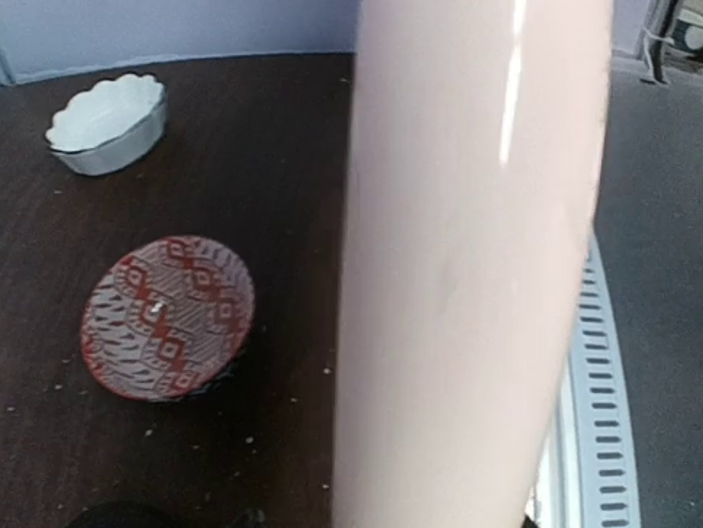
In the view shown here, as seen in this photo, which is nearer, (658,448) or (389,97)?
(389,97)

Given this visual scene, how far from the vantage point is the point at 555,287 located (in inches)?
2.11

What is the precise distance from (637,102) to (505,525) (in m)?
0.57

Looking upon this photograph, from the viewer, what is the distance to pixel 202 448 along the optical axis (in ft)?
0.93

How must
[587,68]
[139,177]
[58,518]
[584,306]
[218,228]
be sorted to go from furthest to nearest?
[139,177] → [218,228] → [584,306] → [58,518] → [587,68]

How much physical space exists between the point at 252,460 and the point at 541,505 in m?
0.18

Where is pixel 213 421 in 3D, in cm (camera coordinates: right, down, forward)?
(-9.0, 10.1, 29.6)

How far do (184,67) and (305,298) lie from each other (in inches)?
15.94

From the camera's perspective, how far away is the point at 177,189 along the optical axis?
0.43 m

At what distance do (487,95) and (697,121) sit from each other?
23.46 inches

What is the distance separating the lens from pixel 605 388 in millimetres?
288

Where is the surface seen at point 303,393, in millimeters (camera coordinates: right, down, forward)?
(-31, 83, 306)

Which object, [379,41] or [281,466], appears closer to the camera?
[379,41]

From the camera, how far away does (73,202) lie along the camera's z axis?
1.426ft

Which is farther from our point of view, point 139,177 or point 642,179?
point 139,177

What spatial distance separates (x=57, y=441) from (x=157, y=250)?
0.513 feet

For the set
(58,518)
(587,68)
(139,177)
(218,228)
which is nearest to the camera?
(587,68)

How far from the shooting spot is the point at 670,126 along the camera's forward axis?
0.46m

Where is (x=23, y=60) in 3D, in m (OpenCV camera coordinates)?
(-0.558, -0.348, 0.656)

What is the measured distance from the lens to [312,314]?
1.121 ft

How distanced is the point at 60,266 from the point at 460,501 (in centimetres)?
43.1

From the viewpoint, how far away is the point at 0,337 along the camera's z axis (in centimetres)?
34.3

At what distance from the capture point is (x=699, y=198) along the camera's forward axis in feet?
1.28
